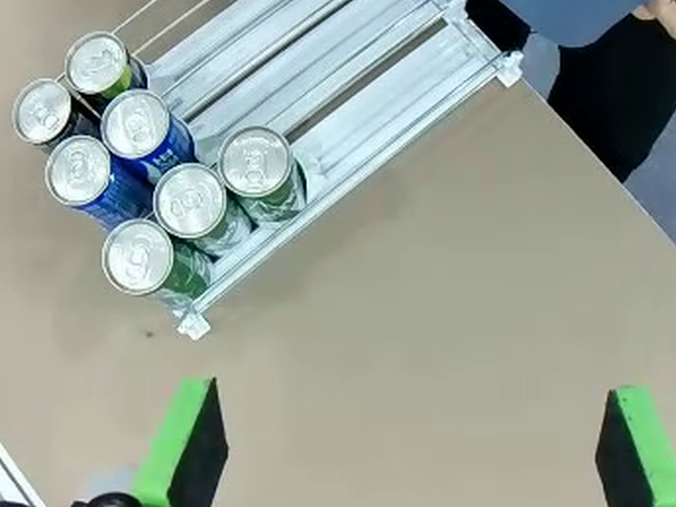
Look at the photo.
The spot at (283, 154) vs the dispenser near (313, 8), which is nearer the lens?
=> spot at (283, 154)
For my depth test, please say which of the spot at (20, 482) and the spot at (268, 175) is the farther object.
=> spot at (20, 482)
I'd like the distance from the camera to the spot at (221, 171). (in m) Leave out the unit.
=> 0.490
